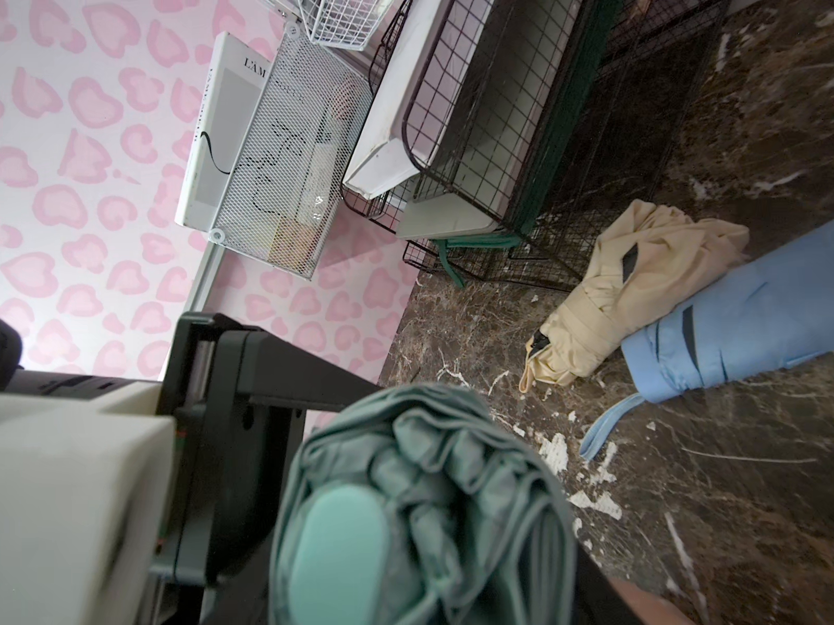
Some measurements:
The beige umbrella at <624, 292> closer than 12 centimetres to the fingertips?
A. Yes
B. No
B
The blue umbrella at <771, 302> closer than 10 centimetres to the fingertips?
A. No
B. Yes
A
